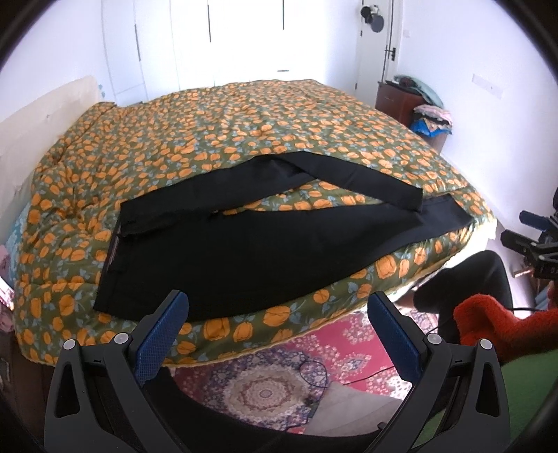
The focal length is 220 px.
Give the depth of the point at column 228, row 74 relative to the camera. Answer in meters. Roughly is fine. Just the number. 1.84
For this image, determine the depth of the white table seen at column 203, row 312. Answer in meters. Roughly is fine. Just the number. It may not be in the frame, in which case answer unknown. unknown
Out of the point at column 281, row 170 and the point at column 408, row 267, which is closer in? point at column 408, row 267
